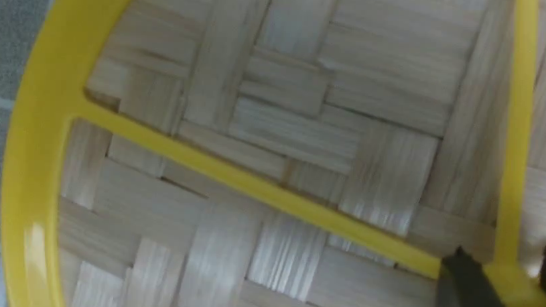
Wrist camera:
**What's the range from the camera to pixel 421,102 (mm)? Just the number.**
132

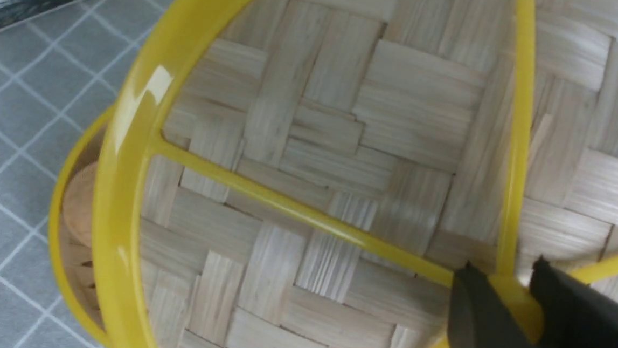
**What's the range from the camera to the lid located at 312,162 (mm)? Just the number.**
143

